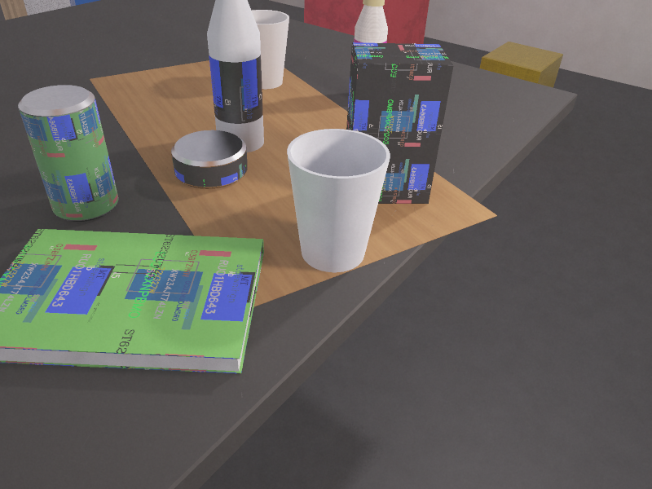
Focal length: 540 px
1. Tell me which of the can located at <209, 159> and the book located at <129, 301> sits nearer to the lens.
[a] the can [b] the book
[b]
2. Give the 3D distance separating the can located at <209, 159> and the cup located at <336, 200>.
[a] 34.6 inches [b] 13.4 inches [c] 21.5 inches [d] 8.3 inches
[d]
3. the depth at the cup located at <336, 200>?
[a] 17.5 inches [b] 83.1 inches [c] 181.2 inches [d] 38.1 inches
[a]
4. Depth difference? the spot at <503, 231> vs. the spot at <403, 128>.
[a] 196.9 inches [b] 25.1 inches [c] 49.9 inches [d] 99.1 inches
[c]
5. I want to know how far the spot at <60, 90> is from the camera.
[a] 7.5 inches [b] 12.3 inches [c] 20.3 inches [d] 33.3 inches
[c]
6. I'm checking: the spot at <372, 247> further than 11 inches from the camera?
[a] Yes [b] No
[a]
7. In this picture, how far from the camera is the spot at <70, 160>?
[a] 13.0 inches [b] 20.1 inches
[b]
